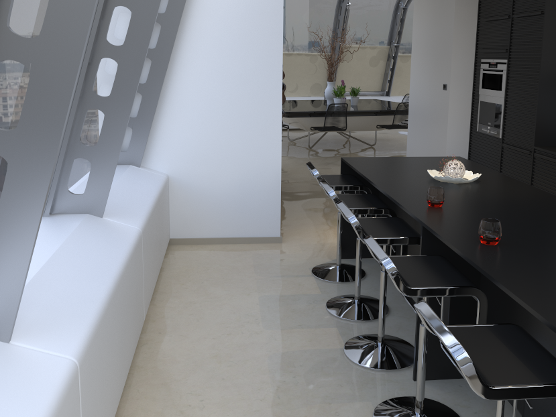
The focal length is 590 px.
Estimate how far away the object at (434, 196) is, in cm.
325.4
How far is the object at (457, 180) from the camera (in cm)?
398.8
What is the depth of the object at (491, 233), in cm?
261.2
